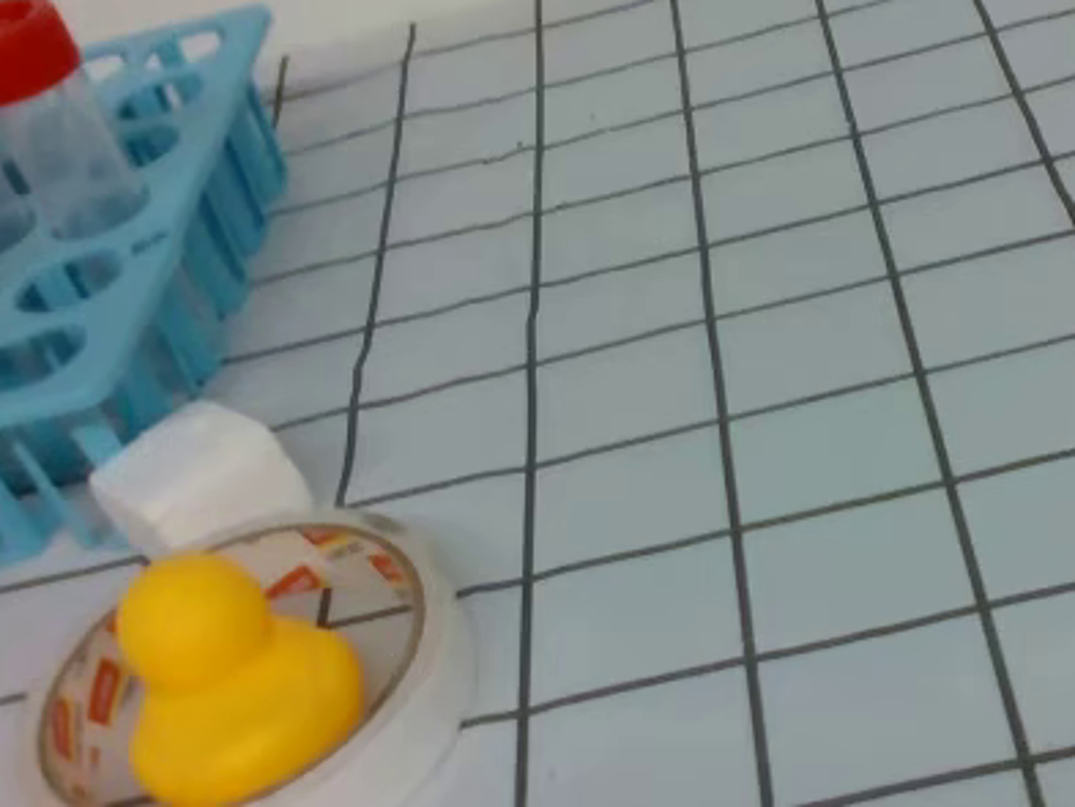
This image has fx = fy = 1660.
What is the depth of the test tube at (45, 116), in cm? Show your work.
True span: about 2.6 cm
Edges: (0, 139), (91, 93)
Apparent span = sqrt((91 - 0)^2 + (139 - 93)^2) = 102 px
Distance = focal length * true span / apparent span = 1660 * 2.6 / 102 = 42.3 cm
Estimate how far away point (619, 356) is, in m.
0.455
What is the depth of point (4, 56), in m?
0.425
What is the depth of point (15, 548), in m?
0.436
